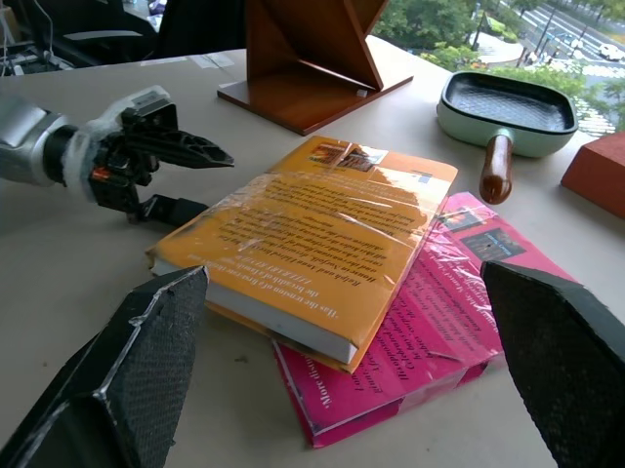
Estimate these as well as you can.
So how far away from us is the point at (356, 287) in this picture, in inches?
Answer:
Around 8.7 in.
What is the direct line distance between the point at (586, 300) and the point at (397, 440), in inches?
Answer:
Just about 7.2 in.
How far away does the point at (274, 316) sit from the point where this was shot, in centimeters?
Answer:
About 21.2 cm from the camera.
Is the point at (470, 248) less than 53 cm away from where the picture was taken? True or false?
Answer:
true
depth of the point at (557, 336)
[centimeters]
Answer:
7.1 cm, roughly.
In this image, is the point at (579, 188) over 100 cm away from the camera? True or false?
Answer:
false
